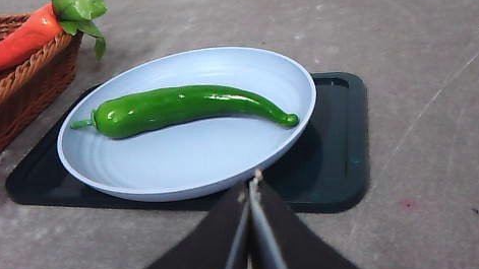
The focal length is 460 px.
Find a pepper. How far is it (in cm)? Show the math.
Location: (130, 115)
Edge pixels: (92, 115), (274, 104)
Size in pixels = √((274 − 92)² + (115 − 104)²) = 182 px
Actual size ≈ 14.3 cm
Distance from the camera = focal length × actual size / size in pixels = 460 × 14.3 / 182 = 36.1 cm
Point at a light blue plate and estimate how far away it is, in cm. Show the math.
Location: (186, 160)
Edge pixels: (60, 157), (315, 93)
Size in pixels = √((315 − 60)² + (157 − 93)²) = 263 px
Actual size ≈ 18.8 cm
Distance from the camera = focal length × actual size / size in pixels = 460 × 18.8 / 263 = 32.9 cm
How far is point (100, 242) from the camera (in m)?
0.294
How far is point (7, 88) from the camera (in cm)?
36.7
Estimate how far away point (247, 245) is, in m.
0.114
